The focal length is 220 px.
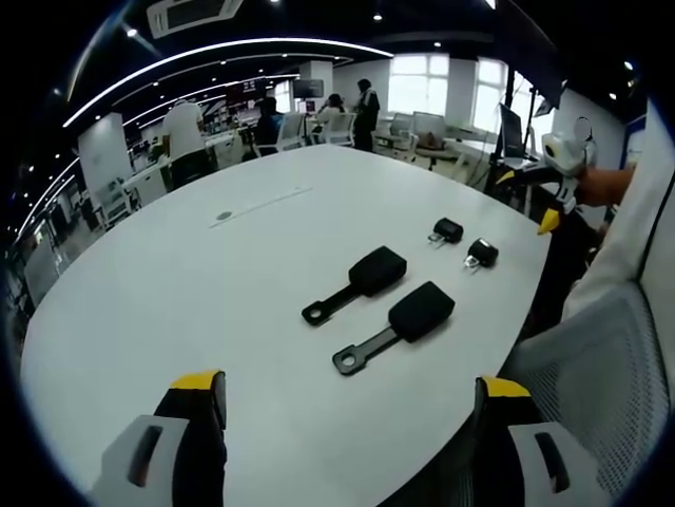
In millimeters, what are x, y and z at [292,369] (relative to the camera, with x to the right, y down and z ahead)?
(-50, 95, 194)

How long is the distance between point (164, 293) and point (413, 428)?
36.0 cm

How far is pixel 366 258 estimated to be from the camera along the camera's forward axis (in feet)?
0.948

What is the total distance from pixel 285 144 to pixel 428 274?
234.8 cm

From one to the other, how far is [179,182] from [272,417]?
2.500m

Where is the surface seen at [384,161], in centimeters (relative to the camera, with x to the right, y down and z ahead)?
(13.4, -37.3, 70.2)

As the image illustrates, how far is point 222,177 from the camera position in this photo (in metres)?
0.616

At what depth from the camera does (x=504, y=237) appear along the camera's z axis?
0.382 meters

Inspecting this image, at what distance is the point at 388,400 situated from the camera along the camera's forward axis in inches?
6.86

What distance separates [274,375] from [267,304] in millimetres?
88

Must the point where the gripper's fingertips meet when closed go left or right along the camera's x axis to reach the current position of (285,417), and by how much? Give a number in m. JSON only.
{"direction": "left", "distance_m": 0.056}

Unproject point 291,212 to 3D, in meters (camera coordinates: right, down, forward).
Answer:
(-0.102, -0.106, 0.406)

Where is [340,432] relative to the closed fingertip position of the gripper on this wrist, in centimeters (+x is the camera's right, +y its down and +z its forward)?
(-0.8, 7.9, 3.6)

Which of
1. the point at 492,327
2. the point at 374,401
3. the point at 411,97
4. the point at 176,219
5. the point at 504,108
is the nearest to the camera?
the point at 374,401

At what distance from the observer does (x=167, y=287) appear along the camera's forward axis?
0.845 ft

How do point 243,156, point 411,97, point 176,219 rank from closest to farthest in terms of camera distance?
point 176,219
point 243,156
point 411,97

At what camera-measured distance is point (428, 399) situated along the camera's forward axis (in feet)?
0.567

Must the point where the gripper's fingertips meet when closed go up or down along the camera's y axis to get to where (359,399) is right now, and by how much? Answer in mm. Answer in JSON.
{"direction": "down", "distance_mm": 58}

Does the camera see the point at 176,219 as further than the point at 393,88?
No

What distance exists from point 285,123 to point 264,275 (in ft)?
7.533

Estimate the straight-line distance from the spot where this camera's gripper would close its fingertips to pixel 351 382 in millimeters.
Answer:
85

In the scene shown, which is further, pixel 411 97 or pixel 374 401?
pixel 411 97

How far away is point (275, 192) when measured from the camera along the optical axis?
1.577ft

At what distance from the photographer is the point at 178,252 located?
0.320 m

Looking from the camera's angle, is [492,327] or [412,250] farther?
[412,250]

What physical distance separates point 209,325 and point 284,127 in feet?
7.751

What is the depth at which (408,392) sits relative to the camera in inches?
7.07
